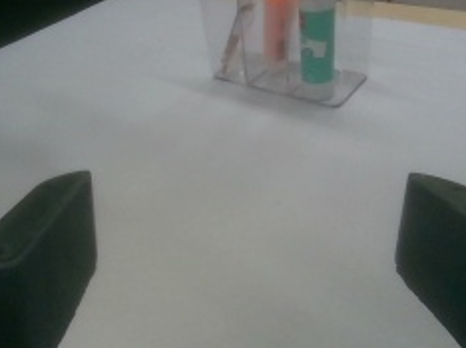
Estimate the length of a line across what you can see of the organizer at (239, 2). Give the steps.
True size ≈ 13.3 cm
Edges: (205, 23), (372, 26)
Size in the image = √((372 - 205)² + (26 - 23)²) = 167 px
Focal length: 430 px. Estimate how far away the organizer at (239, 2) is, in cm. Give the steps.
Depth = focal length · true size / size in the image = 430 · 13.3 / 167 = 34.2 cm
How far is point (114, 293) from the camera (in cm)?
22.9
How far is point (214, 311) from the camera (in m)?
0.212
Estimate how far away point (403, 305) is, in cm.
20.1
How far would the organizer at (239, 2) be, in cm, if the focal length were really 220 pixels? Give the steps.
Depth = focal length · true size / size in the image = 220 · 13.3 / 167 = 17.5 cm
